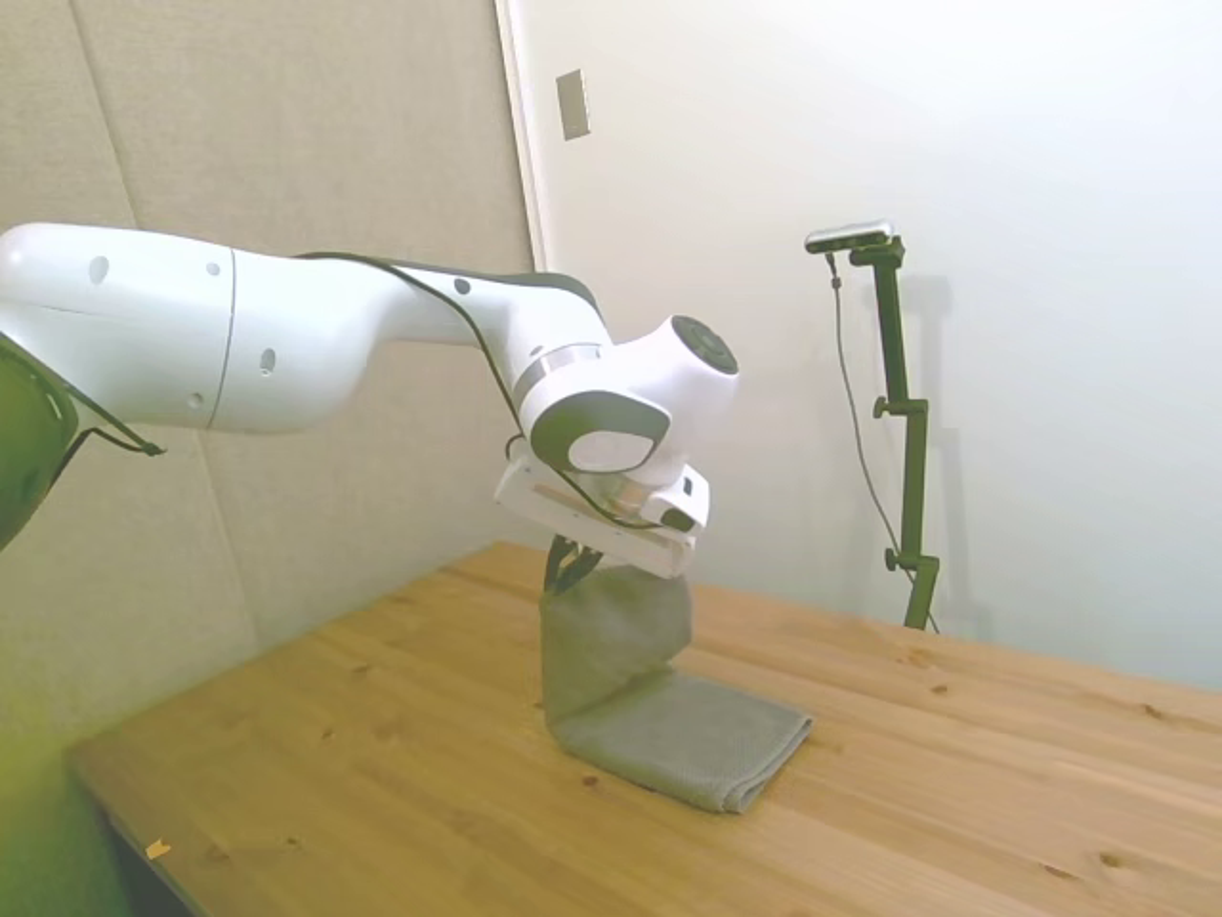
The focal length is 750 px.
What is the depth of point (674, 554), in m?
0.73
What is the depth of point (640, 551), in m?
0.73
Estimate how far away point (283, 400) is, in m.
0.43
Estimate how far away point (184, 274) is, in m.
0.39
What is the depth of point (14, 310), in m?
0.36
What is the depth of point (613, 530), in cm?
71.9
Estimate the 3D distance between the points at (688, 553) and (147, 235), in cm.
49.7
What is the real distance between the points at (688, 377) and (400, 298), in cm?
22.0
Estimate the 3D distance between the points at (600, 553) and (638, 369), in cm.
25.2
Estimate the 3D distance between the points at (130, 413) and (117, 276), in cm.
7.3
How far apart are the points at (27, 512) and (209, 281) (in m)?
0.14
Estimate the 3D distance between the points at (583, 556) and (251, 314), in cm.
43.0
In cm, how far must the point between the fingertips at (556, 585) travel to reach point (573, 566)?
5.2
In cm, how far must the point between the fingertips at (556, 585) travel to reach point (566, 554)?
6.4
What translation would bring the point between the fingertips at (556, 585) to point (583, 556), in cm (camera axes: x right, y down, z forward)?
3.1, -3.8, -5.1
